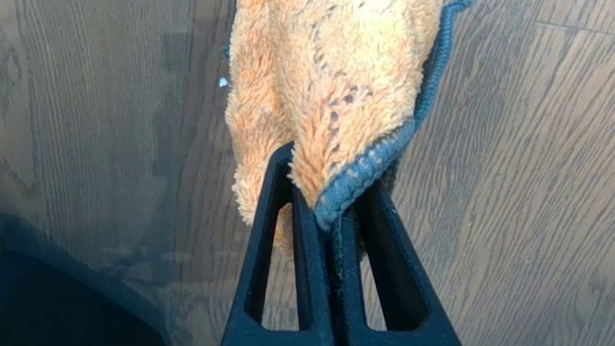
From the camera's point of view, is the spot at (x=611, y=276) or the spot at (x=110, y=82) farther away? the spot at (x=611, y=276)
For this image, determine the depth of the spot at (x=231, y=242). Answer in cm. 55.9 centimeters
quick q: the spot at (x=50, y=140) farther from cam than the spot at (x=478, y=334)? Return a boolean. false
need distance the spot at (x=478, y=334) to the spot at (x=477, y=241)
Answer in cm. 13.3 centimeters
Compute the norm of the vector from the spot at (x=231, y=242) to the spot at (x=50, y=140). Answer in cm. 19.7 centimeters
Distance from camera to the spot at (x=477, y=241): does it exceed 44 centimeters? Return a boolean. true
